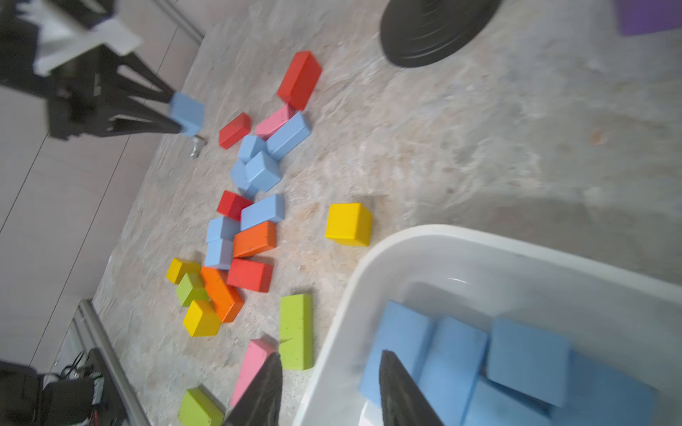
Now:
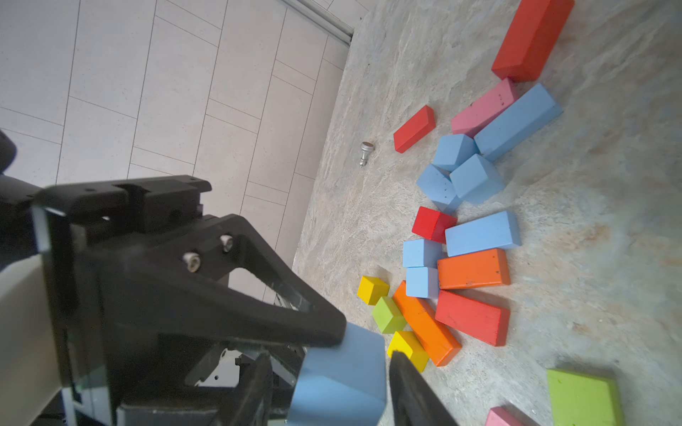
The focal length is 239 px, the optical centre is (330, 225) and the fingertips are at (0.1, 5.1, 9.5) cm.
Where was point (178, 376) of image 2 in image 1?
out of view
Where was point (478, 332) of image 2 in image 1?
[251, 284]
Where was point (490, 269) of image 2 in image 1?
[262, 235]
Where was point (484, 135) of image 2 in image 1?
[271, 140]
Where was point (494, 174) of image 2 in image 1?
[273, 168]
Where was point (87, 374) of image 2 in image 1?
out of view
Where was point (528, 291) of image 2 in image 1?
[283, 250]
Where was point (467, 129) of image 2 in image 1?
[263, 134]
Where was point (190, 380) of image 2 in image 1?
out of view
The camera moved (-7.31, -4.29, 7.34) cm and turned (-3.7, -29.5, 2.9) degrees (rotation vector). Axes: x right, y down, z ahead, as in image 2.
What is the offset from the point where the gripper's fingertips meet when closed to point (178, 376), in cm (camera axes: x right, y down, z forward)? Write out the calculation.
Same point in image 1: out of view, so can't triangulate
Depth by eye ~ 10.7 cm
Right of the camera ~ -6.8 cm
Down from the camera ~ 6.3 cm
From the fingertips = (right, down, depth) - fingertips = (-6.8, 6.3, 10.7) - (0.1, 5.1, 9.5) = (-6.9, 1.2, 1.2) cm
Between the fingers? no
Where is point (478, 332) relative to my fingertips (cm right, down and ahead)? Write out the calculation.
Same point in image 1: (251, 284)
Lens distortion: small
With the camera's turn undone = (251, 284) rotated by (3.7, 29.5, -2.9) degrees = (380, 267)
Parallax in x = 380 - 478 = -98 px
Pixels from centre = 380 - 330 = 50 px
Depth = (focal length * move right - pixels from centre * move ahead) / parallax = (239 * (-7.31) - 50 * 7.34) / (-98) = (-1747.09 - 367) / (-98) = -2114.09 / (-98) = 21.6 cm
Right of the camera ~ 13.4 cm
Down from the camera ~ 9.0 cm
From the fingertips = (right, down, depth) - fingertips = (13.4, 9.0, 21.6) - (0.1, 5.1, 9.5) = (13.3, 3.9, 12.1) cm
Between the fingers? no
